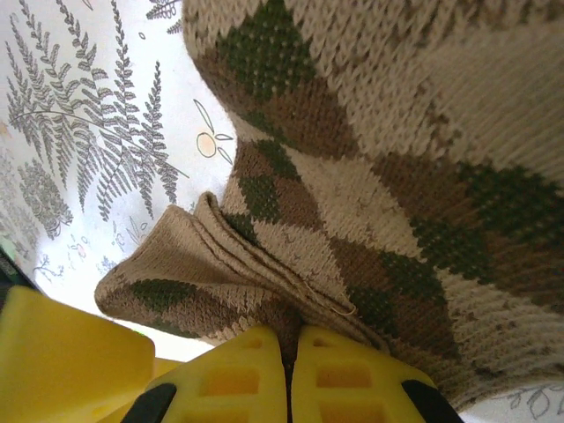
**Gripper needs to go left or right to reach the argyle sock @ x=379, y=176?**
The answer is right.

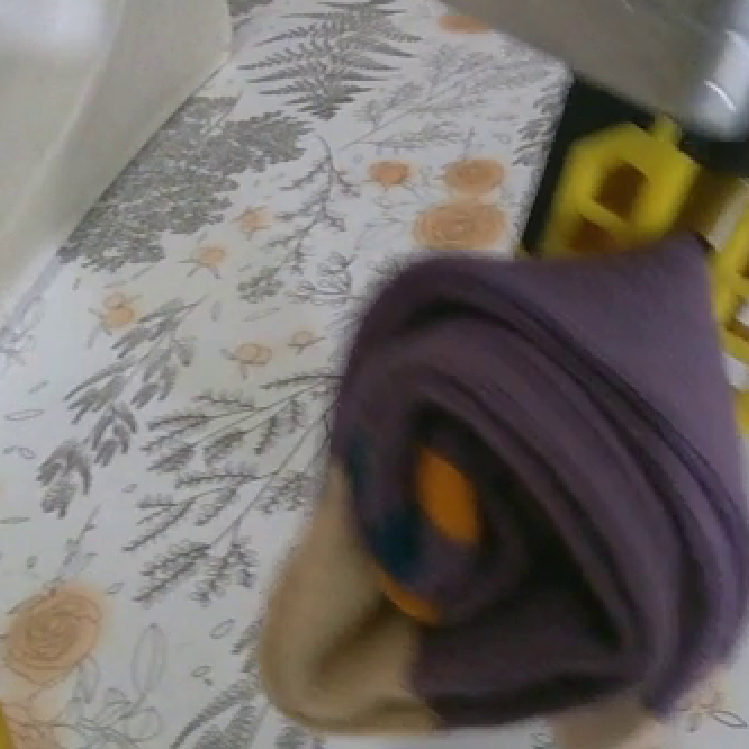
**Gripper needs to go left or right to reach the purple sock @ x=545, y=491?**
The answer is right.

